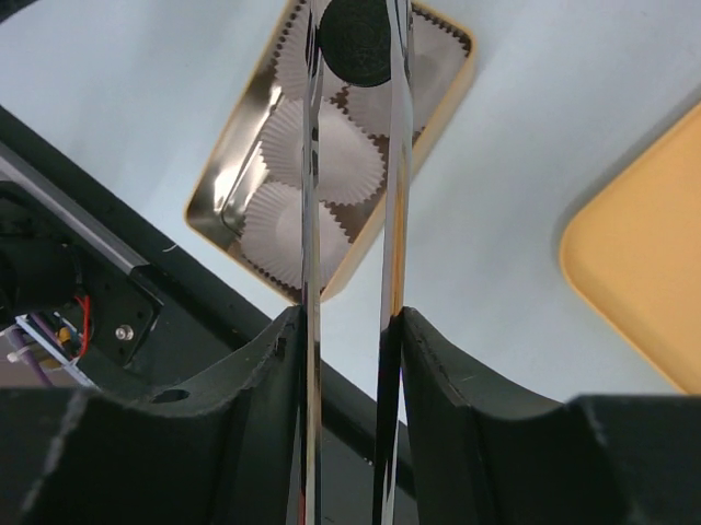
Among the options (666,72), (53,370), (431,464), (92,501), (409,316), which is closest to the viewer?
(92,501)

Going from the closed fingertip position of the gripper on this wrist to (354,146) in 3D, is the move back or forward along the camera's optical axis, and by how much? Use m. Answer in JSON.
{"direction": "forward", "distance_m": 0.125}

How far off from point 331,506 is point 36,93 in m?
0.436

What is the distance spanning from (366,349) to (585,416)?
0.286m

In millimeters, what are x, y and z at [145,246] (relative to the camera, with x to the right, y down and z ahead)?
(-183, -16, 372)

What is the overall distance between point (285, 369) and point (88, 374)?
0.374m

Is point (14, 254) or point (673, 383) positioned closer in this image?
point (673, 383)

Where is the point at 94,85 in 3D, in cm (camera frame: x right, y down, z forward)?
(-22.1, -15.3, 36.0)

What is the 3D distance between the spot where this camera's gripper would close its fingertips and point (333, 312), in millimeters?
173

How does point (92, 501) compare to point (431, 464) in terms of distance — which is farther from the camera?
point (431, 464)

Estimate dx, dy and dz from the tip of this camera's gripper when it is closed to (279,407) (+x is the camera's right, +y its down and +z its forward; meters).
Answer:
(-0.016, 0.015, -0.055)

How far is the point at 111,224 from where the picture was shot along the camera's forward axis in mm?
381

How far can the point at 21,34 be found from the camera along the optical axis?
0.375 meters

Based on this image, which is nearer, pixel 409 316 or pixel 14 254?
pixel 409 316

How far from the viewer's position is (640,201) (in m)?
0.254

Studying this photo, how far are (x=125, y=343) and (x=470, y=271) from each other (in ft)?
0.961

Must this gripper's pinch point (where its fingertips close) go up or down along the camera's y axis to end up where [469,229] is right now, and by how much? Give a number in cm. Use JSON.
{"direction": "up", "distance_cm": 4.1}

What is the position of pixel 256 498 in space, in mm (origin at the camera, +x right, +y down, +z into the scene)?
(-18, 42, 76)

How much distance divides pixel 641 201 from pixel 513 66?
11.5 cm

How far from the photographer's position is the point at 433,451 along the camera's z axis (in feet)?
0.277

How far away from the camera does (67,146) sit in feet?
1.229

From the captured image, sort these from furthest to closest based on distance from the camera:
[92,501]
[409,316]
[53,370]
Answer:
1. [53,370]
2. [409,316]
3. [92,501]

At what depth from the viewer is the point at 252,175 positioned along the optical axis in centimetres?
30.2

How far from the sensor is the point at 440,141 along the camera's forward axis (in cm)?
28.7

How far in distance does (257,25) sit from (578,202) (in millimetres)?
258

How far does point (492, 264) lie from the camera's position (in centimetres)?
28.5

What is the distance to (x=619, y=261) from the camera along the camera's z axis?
0.855ft
